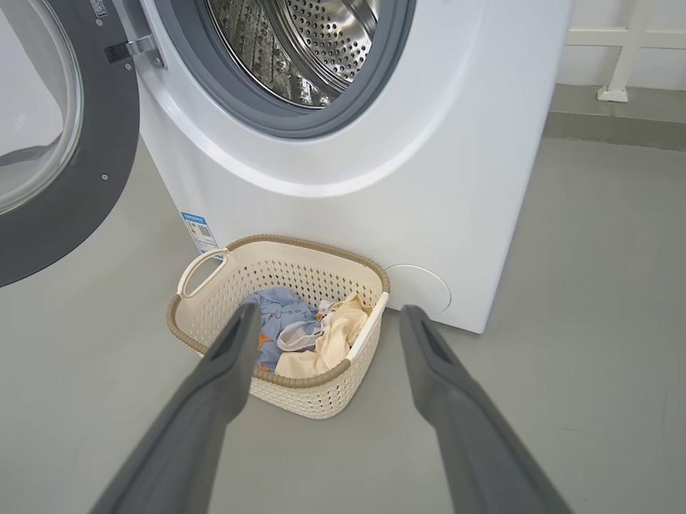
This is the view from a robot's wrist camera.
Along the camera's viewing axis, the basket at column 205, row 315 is 53.4 cm out.
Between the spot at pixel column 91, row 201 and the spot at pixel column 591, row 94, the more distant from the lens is the spot at pixel column 591, row 94.
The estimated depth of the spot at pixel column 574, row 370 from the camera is 49.6 cm.
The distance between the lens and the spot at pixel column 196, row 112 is 49.8 cm.
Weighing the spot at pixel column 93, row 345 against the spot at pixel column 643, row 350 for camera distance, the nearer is the spot at pixel column 643, row 350.
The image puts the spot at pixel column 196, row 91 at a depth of 47.4 cm.
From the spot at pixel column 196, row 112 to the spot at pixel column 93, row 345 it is 45.3 cm.
